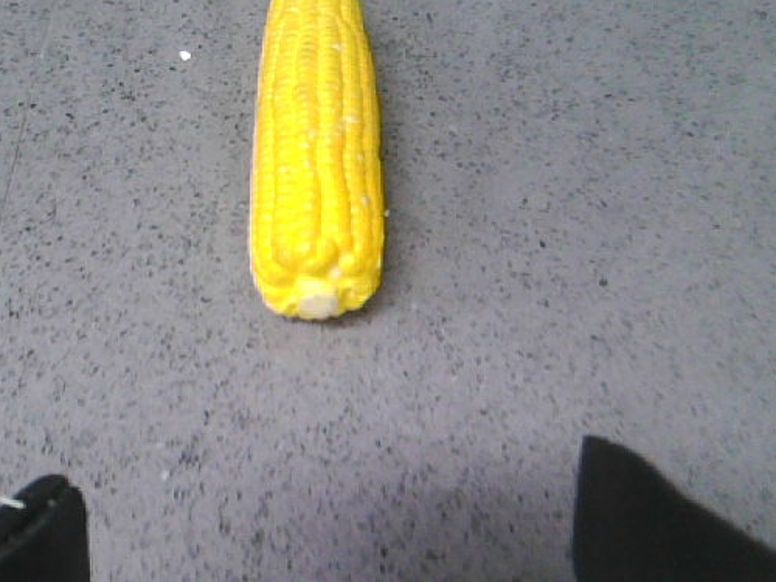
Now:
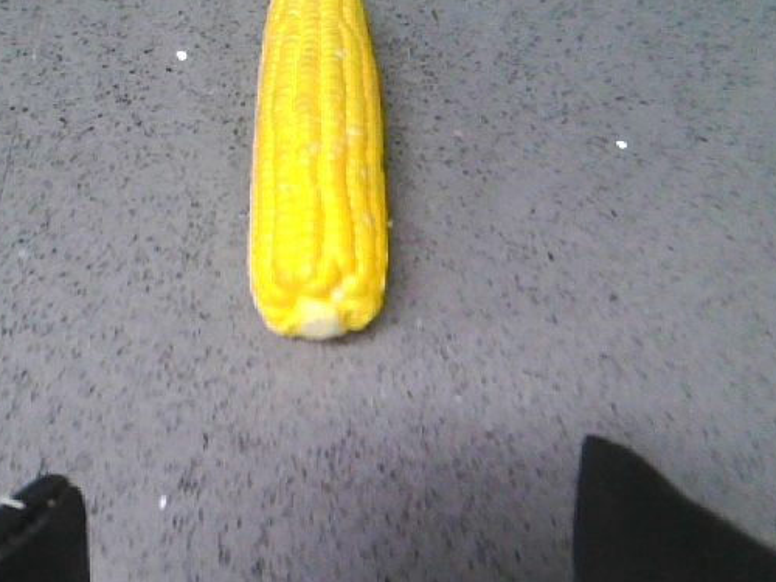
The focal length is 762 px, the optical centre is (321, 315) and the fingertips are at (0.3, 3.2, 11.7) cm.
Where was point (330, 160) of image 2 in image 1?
[328, 145]
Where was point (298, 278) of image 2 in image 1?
[297, 255]
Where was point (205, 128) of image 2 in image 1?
[207, 123]
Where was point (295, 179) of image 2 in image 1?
[294, 162]
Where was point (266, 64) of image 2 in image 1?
[266, 58]
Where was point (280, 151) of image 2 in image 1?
[279, 137]
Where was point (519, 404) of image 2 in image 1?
[511, 383]
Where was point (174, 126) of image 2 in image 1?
[177, 121]
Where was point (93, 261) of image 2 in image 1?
[98, 248]
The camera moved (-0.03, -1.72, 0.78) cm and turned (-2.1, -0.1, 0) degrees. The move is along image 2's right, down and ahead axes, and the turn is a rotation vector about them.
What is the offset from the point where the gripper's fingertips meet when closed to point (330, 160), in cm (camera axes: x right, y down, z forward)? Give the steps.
In image 1: (328, 145)
Lens distortion: small
Corrected for the turn = (328, 145) rotated by (2.1, 0.1, 0) degrees = (329, 115)
Disparity in y = 115 − 160 = -45 px
Pixels from centre = 115 − 315 = -200 px
Depth = (focal length × move down − pixels from centre × move ahead) ÷ disparity = (762 × (-1.72) − (-200) × 0.78) ÷ (-45) = (-1310.64 − (-156)) ÷ (-45) = -1154.64 ÷ (-45) = 25.7 cm
Right of the camera = (x − centre x) × depth ÷ focal length = (330 − 321) × 25.7 ÷ 762 = 0.3 cm
Down from the camera = (y − centre y) × depth ÷ focal length = (160 − 315) × 25.7 ÷ 762 = -5.2 cm
Offset = (right, down, depth) − fingertips = (0.3, -5.2, 25.7) − (0.3, 3.2, 11.7) = (0.0, -8.4, 14.0) cm
Between the fingers? no
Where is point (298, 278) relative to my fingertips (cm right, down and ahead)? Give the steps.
In image 1: (297, 255)
Lens distortion: small
Corrected for the turn = (297, 255) rotated by (2.1, 0.1, 0) degrees = (298, 227)
Disparity in y = 227 − 278 = -51 px
Pixels from centre = 227 − 315 = -88 px
Depth = (focal length × move down − pixels from centre × move ahead) ÷ disparity = (762 × (-1.72) − (-88) × 0.78) ÷ (-51) = (-1310.64 − (-68.64)) ÷ (-51) = -1242 ÷ (-51) = 24.4 cm
Right of the camera = (x − centre x) × depth ÷ focal length = (298 − 321) × 24.4 ÷ 762 = -0.7 cm
Down from the camera = (y − centre y) × depth ÷ focal length = (278 − 315) × 24.4 ÷ 762 = -1.2 cm
Offset = (right, down, depth) − fingertips = (-0.7, -1.2, 24.4) − (0.3, 3.2, 11.7) = (-1.0, -4.4, 12.7) cm
Between the fingers? no
